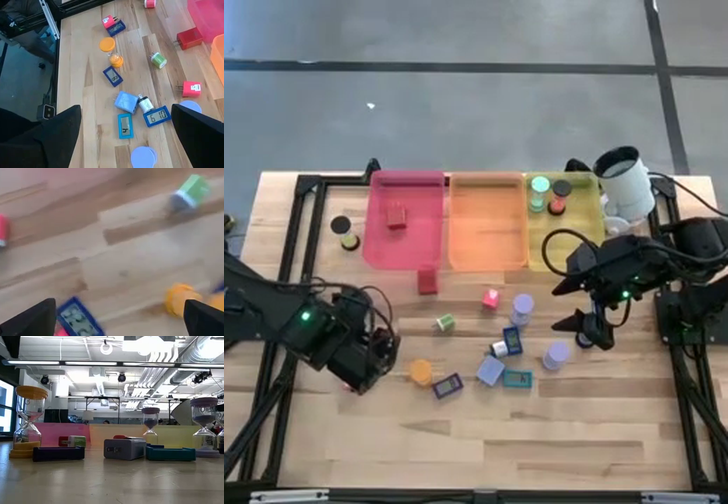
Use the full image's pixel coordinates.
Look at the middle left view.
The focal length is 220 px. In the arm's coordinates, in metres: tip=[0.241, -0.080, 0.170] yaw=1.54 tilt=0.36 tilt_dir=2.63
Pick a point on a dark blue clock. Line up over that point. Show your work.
Dark blue clock: at (80, 324)
Spot straight below the gripper: (84, 283)
Offset right in the picture ~ -0.006 m
Offset up in the picture ~ -0.049 m
Picture right, in the arm's axes = (cos(yaw), sin(yaw)) = (cos(1.54), sin(1.54)) = (0.031, 1.000)
Picture up, in the arm's axes = (-sin(yaw), cos(yaw)) = (-1.000, 0.031)
Move = offset right * picture right + offset up * picture up = -0.006 * (0.031, 1.000) + (-0.049) * (-1.000, 0.031) = (0.049, -0.008) m
Target = tip + move = (0.241, -0.080) + (0.049, -0.008) = (0.290, -0.088) m
Distance to move = sqrt(0.049**2 + (-0.008)**2) = 0.050 m
Lined up before the move (within 0.02 m)? 0.050 >= 0.02, so no
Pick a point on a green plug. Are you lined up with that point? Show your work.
Green plug: at (189, 193)
Spot straight below the gripper: (84, 283)
Offset right in the picture ~ 0.117 m
Offset up in the picture ~ 0.105 m
Picture right, in the arm's axes = (cos(yaw), sin(yaw)) = (cos(1.54), sin(1.54)) = (0.031, 1.000)
Picture up, in the arm's axes = (-sin(yaw), cos(yaw)) = (-1.000, 0.031)
Move = offset right * picture right + offset up * picture up = 0.117 * (0.031, 1.000) + 0.105 * (-1.000, 0.031) = (-0.101, 0.120) m
Target = tip + move = (0.241, -0.080) + (-0.101, 0.120) = (0.140, 0.040) m
Distance to move = sqrt((-0.101)**2 + 0.120**2) = 0.157 m
Lined up (within 0.02 m)? 0.157 >= 0.02, so no
